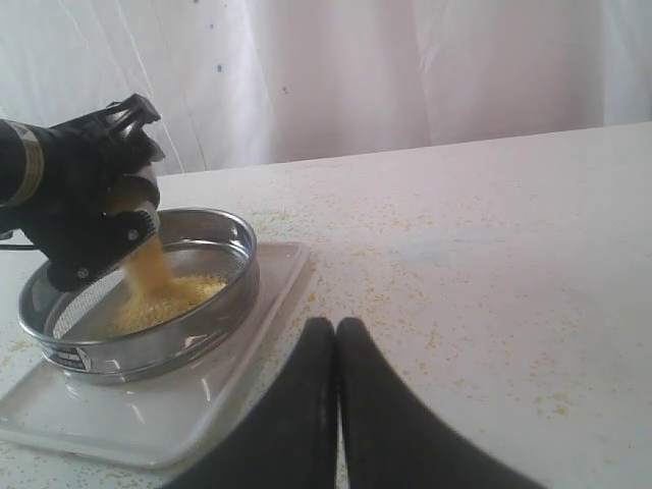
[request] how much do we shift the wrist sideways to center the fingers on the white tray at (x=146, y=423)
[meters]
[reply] 0.124 to the left
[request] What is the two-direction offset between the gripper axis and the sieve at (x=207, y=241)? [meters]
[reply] 0.124 to the left; 0.133 down
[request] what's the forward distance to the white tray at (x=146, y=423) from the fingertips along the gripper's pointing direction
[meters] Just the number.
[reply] 0.184
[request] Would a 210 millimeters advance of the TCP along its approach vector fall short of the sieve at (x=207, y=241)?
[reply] Yes.
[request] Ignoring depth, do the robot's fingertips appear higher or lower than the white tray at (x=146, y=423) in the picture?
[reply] Higher.
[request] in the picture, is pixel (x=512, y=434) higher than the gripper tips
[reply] No.
